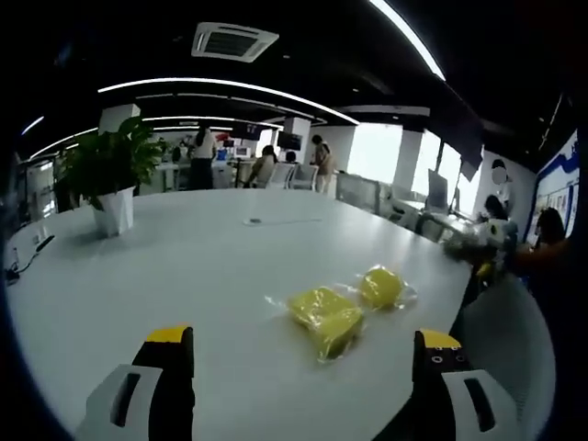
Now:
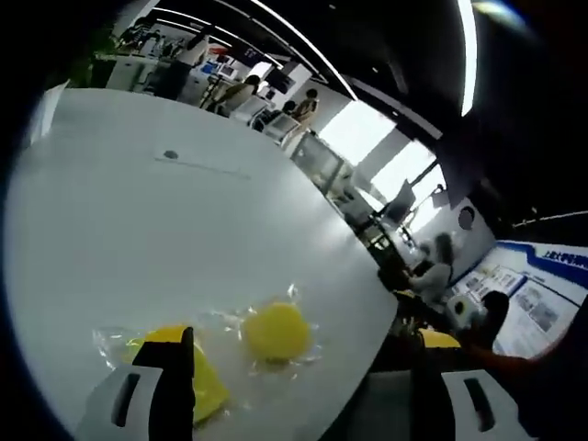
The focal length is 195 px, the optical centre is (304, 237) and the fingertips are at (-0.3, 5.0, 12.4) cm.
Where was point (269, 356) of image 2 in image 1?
[380, 304]
